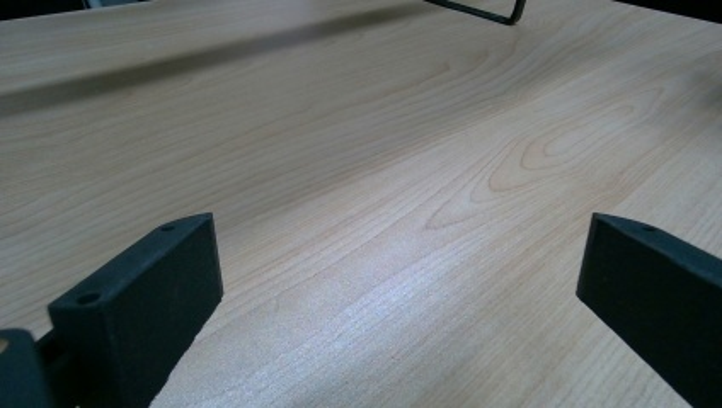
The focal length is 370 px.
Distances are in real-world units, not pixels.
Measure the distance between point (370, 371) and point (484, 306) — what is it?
6.5 cm

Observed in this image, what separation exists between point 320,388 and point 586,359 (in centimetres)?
11.5

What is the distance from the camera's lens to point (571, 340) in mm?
167

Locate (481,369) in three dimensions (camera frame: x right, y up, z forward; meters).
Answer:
(0.051, -0.071, 0.157)

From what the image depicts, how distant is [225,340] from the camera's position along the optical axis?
0.167 metres

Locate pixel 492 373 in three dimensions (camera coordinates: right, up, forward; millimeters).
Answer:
(56, -71, 156)

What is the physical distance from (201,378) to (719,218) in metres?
0.312

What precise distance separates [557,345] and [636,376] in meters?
0.031

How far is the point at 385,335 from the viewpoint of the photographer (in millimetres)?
169

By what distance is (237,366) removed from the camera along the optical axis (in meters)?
0.158

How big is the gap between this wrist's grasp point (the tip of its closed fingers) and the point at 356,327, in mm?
78

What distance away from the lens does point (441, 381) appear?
15.3cm

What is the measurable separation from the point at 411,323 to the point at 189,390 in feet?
0.323

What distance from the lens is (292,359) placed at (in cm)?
16.0

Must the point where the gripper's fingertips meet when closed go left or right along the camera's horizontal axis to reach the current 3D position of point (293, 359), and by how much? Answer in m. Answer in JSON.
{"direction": "left", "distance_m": 0.039}

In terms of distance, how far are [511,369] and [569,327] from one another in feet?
0.130

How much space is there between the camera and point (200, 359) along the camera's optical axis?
0.160 meters

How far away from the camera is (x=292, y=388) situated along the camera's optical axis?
0.494 ft

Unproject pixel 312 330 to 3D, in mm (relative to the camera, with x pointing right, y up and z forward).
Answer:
(-22, -58, 171)

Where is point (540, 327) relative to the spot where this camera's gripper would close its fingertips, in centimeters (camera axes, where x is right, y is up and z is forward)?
(7.5, -5.0, 5.9)

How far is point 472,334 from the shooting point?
0.170 meters
